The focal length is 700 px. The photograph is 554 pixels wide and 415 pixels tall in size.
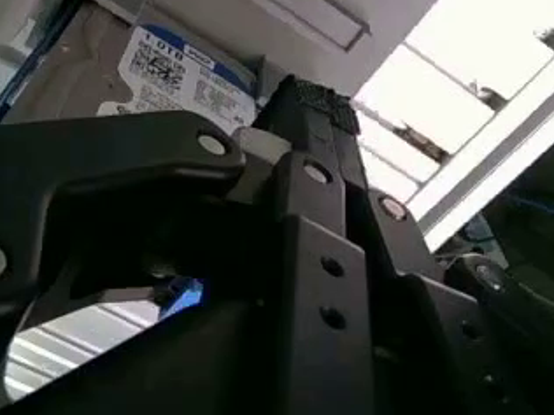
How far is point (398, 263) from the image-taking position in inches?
4.35

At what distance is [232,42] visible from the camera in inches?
12.48

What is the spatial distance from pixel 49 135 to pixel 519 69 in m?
0.288

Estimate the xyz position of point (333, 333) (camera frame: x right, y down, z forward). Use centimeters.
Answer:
(0.7, 1.4, 8.1)

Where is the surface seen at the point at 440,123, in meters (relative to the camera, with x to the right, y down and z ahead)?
(0.083, -0.043, 0.353)

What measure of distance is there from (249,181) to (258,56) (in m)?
0.215

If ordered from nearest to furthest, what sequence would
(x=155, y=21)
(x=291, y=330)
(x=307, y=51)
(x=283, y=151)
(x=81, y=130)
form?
(x=291, y=330)
(x=81, y=130)
(x=283, y=151)
(x=155, y=21)
(x=307, y=51)

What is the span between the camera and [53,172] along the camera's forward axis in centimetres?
8.7

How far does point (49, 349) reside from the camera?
0.454 metres

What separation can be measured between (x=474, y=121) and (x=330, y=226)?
0.266 m

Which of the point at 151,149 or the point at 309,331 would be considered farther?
the point at 151,149

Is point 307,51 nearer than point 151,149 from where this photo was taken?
No

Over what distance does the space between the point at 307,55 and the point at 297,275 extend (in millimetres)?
247

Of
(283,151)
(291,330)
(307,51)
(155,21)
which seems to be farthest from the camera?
(307,51)

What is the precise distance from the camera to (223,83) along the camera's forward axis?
0.293 metres

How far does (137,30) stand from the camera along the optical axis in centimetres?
27.9

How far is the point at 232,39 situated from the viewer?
1.036ft

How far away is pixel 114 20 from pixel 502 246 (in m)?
1.274

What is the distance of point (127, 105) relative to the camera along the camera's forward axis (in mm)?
236

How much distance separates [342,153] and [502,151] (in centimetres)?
24.7

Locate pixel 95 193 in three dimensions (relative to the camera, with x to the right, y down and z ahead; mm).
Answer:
(-24, -2, 91)

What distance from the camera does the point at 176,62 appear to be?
280 mm
